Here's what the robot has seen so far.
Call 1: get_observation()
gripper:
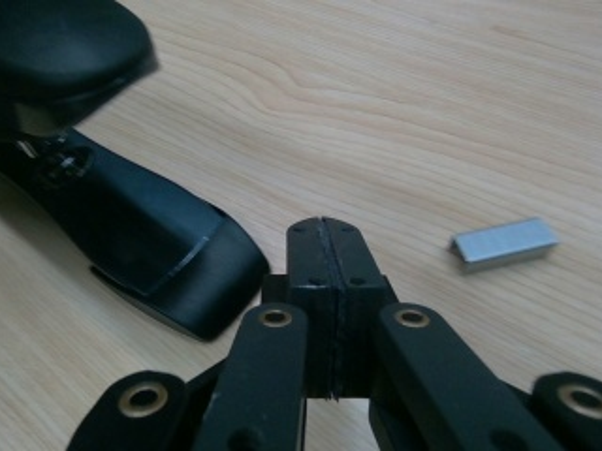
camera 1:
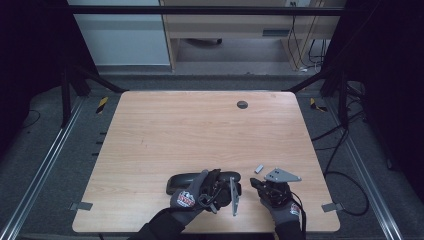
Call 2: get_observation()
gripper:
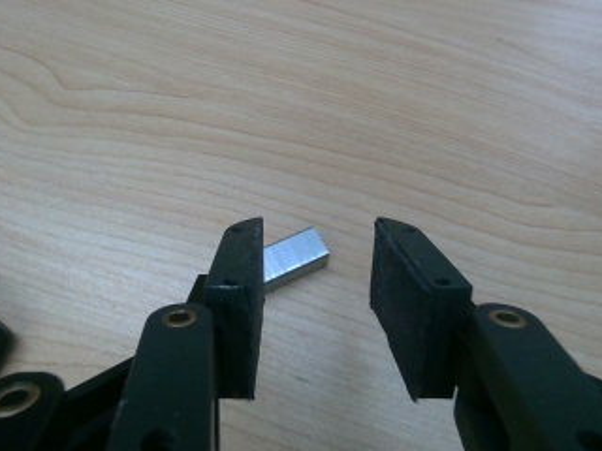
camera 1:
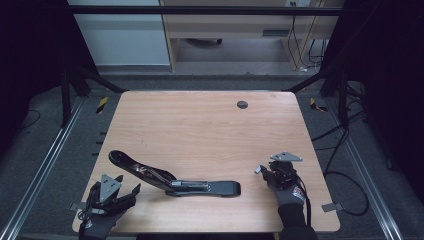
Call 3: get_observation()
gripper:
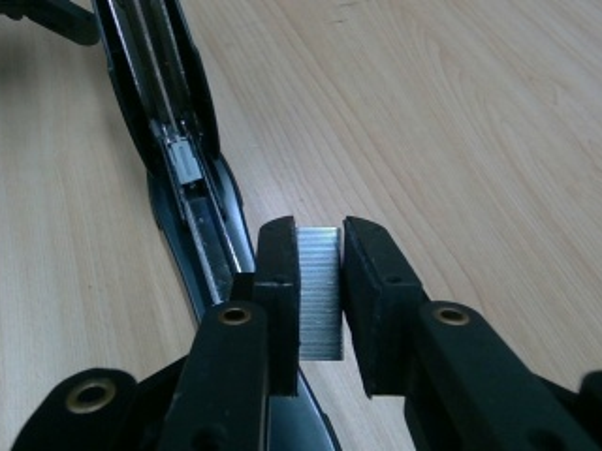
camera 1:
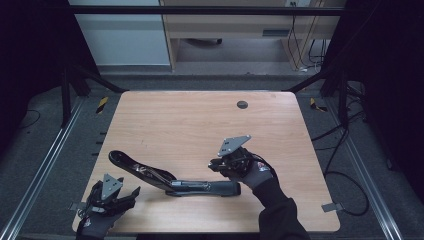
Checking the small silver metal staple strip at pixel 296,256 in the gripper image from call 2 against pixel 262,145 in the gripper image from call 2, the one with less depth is the small silver metal staple strip at pixel 296,256 in the gripper image from call 2.
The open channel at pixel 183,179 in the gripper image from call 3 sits 21.6 centimetres from the camera.
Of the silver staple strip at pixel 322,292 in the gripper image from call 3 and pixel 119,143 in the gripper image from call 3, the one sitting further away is pixel 119,143 in the gripper image from call 3.
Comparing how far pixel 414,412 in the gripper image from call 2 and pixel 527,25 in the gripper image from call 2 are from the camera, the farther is pixel 527,25 in the gripper image from call 2.
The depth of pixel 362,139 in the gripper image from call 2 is 18.0 centimetres.
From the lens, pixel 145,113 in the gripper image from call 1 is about 22.7 centimetres away.
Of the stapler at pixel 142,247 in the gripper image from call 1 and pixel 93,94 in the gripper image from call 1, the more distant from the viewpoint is the stapler at pixel 142,247 in the gripper image from call 1.
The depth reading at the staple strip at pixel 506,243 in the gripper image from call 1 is 15.3 centimetres.
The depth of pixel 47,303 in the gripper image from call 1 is 16.0 centimetres.
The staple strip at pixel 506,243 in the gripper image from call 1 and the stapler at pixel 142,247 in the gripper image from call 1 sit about 13.8 centimetres from each other.
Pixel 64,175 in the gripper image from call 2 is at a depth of 16.6 centimetres.
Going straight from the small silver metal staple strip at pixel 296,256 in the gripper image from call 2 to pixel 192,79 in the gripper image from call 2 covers 10.9 centimetres.
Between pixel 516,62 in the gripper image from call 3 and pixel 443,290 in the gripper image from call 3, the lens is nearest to pixel 443,290 in the gripper image from call 3.
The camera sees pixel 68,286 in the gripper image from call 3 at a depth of 22.7 centimetres.
